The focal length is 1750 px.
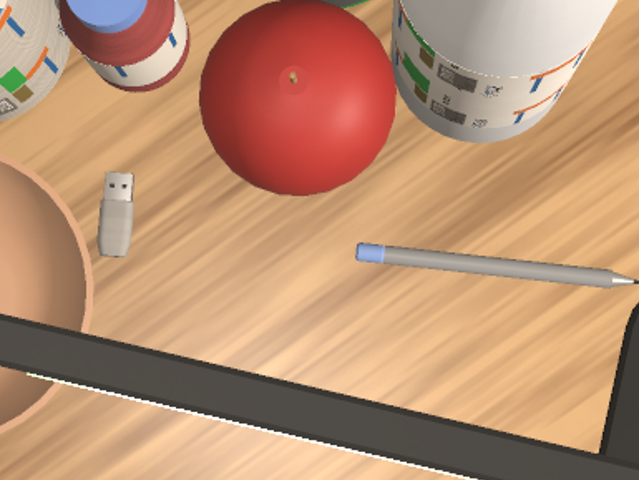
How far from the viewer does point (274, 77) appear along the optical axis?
0.678 metres

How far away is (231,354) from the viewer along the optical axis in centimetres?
74.2

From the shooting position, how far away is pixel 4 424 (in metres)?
0.714

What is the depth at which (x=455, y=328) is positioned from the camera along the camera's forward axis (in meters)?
0.740

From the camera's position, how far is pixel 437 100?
0.678m

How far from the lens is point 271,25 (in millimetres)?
686
